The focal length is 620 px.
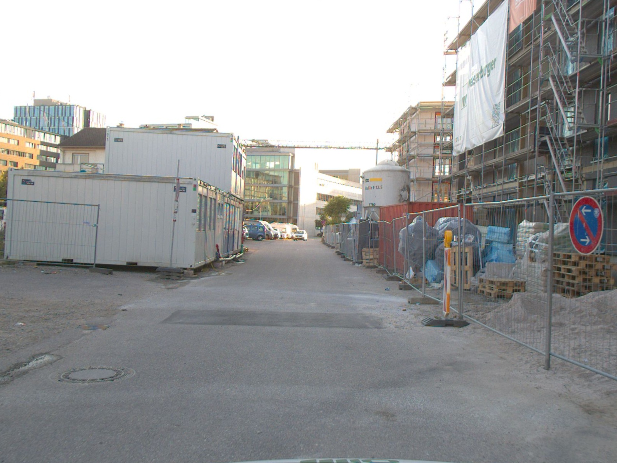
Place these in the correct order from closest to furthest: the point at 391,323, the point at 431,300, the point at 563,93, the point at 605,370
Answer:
the point at 605,370 < the point at 391,323 < the point at 431,300 < the point at 563,93

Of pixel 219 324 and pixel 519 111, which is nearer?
pixel 219 324

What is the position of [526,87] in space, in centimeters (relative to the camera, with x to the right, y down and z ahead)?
(1008, -631, 2855)

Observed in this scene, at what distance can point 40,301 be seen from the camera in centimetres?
1216

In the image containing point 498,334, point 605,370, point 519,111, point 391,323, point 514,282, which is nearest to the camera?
point 605,370

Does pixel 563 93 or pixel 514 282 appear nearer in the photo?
pixel 514 282

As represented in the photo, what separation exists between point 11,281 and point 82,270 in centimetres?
478

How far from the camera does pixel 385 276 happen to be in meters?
22.6

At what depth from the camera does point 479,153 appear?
112 ft

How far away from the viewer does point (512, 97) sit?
3039cm

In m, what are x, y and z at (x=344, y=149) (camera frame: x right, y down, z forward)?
(2.26, -4.84, 38.54)

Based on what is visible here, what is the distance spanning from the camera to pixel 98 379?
6335 millimetres

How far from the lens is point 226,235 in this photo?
28.8 meters

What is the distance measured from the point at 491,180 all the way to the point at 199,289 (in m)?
20.8

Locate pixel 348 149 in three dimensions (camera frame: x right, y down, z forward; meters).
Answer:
(2.47, -4.87, 38.53)

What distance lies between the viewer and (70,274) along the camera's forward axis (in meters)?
18.1

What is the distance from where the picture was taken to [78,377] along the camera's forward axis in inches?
256

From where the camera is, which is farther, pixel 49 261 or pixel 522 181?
pixel 522 181

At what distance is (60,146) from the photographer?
76.7 metres

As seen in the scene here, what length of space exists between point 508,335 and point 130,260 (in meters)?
13.9

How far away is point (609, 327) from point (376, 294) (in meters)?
6.85

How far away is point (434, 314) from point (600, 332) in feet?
10.1

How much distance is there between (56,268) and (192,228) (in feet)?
14.3
